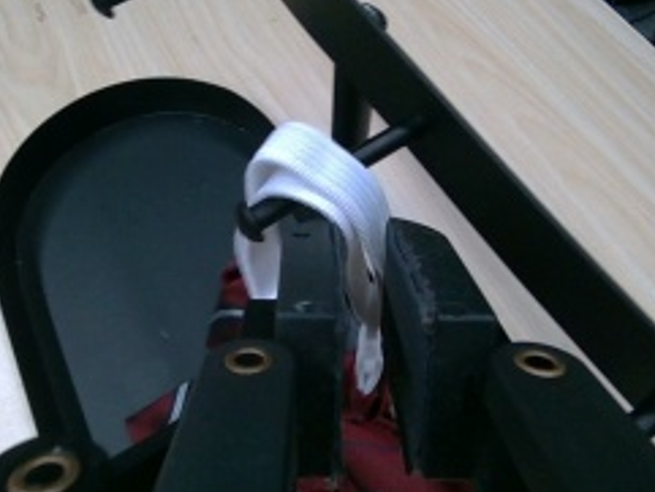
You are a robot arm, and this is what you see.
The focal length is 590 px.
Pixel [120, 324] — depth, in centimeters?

~28.3 centimeters

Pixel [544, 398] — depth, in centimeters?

~6.4 centimeters

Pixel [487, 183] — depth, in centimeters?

~10.9 centimeters

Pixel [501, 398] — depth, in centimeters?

~6.6 centimeters

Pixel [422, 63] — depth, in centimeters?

~36.6 centimeters

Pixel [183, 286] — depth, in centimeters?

~29.3 centimeters

